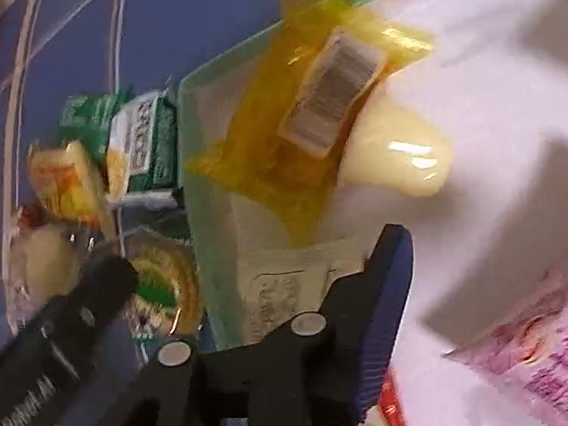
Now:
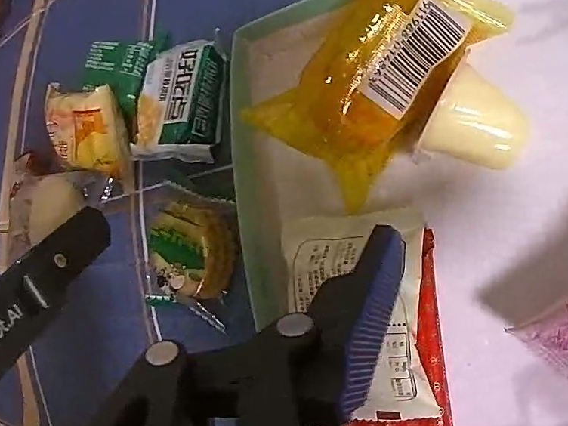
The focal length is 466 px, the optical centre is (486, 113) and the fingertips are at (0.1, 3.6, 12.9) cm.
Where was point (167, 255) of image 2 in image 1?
[145, 296]
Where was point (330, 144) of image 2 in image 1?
[266, 185]
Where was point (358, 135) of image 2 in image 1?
[289, 175]
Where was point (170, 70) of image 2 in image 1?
[131, 122]
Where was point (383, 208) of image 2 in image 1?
[323, 241]
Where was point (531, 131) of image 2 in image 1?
[457, 154]
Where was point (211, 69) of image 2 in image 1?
[166, 118]
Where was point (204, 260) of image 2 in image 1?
[175, 299]
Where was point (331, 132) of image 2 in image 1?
[265, 174]
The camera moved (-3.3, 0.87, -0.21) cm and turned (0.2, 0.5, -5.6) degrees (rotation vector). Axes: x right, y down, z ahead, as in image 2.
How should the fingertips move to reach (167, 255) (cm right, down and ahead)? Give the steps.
In image 1: (145, 296)
Lens distortion: too large to triangulate
Depth ≈ 18.3 cm
Right of the camera ≈ -15.8 cm
Down from the camera ≈ 7.0 cm
From the fingertips = (right, down, depth) - fingertips = (-15.8, 7.0, 18.3) - (0.1, 3.6, 12.9) = (-15.9, 3.4, 5.4) cm
Between the fingers? no
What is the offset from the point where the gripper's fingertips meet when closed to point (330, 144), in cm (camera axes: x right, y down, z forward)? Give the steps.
In image 1: (266, 185)
Lens distortion: too large to triangulate
Depth ≈ 16.2 cm
Right of the camera ≈ -5.6 cm
Down from the camera ≈ 1.1 cm
From the fingertips = (right, down, depth) - fingertips = (-5.6, 1.1, 16.2) - (0.1, 3.6, 12.9) = (-5.7, -2.5, 3.3) cm
Between the fingers? no
